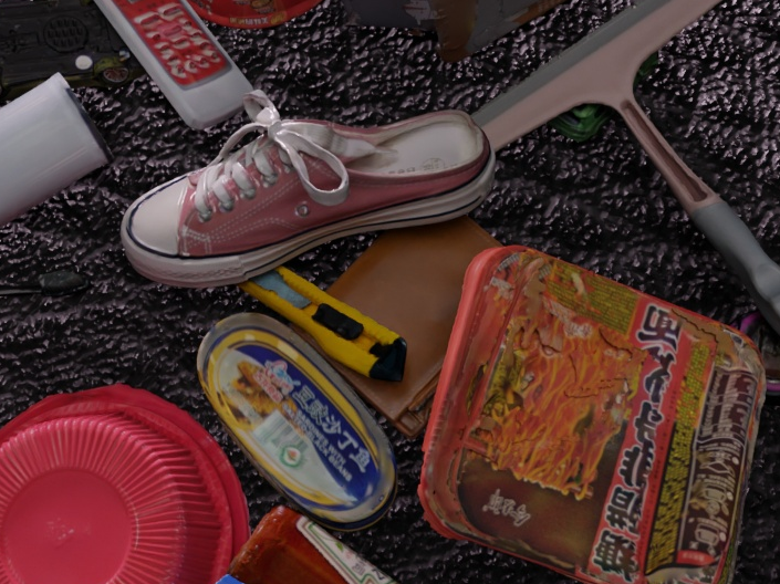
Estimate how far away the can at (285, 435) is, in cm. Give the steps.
Opposite edges: (214, 325), (382, 515)
Real size ≈ 15.2 cm
Size in pixels = √((382 - 214)² + (515 - 325)²) = 254 px
Focal length ≈ 1020 px
Depth = focal length × real size / size in pixels = 1020 × 15.2 / 254 = 61.0 cm
